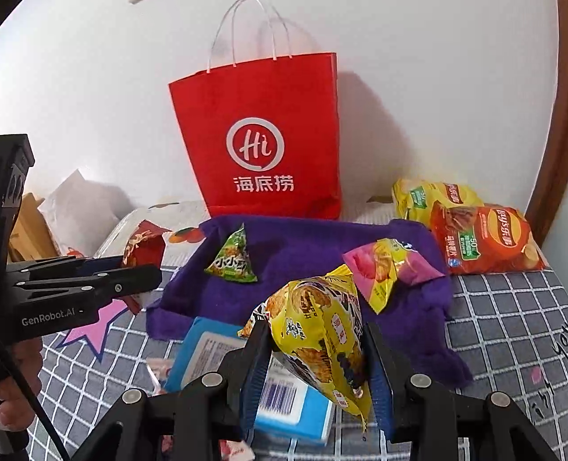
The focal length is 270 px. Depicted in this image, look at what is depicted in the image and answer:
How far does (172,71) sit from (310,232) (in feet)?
1.312

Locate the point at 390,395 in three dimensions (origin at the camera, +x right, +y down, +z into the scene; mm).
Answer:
(30, 48, 65)

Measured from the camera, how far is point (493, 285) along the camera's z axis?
29.6 centimetres

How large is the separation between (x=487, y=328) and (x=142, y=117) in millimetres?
693

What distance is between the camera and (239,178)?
0.415 meters

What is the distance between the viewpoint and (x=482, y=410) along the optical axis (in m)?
0.052

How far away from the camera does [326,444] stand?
0.192 metres

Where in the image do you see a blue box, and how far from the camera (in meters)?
(294, 405), 0.184 meters

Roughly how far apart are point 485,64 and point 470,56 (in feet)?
0.107

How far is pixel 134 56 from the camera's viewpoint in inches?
15.90

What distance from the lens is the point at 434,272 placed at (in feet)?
0.918

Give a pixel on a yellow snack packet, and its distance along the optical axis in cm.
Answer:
[320, 334], 9.1 cm

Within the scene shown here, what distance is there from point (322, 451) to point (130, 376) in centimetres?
24.8

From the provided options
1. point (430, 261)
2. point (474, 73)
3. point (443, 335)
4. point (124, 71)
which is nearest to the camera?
point (443, 335)

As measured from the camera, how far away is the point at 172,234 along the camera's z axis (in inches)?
19.83

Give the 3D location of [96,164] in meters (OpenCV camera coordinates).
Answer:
(-0.484, -0.181, 0.570)

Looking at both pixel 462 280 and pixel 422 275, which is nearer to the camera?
pixel 422 275

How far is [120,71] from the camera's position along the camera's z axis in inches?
16.69

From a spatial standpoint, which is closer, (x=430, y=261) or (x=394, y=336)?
(x=394, y=336)
